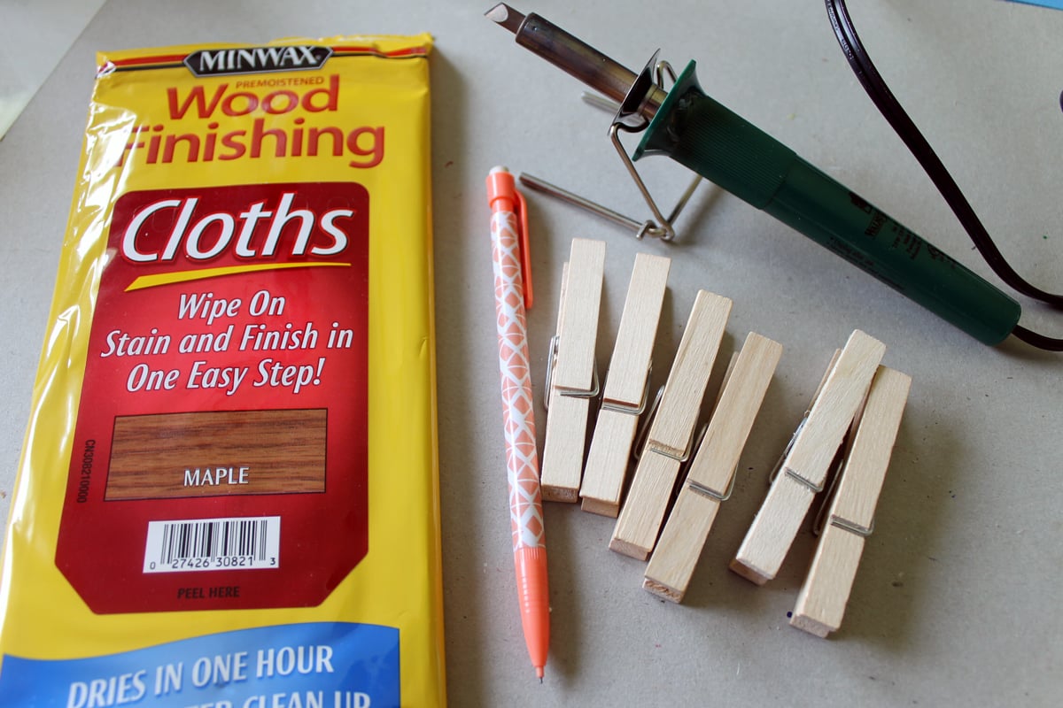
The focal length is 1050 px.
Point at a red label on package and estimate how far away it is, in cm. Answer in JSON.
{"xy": [222, 403], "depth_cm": 29.8}
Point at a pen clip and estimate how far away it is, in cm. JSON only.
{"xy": [524, 246], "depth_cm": 32.4}
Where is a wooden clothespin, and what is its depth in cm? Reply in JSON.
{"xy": [851, 506], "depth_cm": 28.3}
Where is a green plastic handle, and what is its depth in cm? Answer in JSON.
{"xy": [819, 208], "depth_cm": 30.0}
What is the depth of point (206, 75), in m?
0.34
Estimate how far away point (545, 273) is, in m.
0.33
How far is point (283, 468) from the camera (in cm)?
29.1
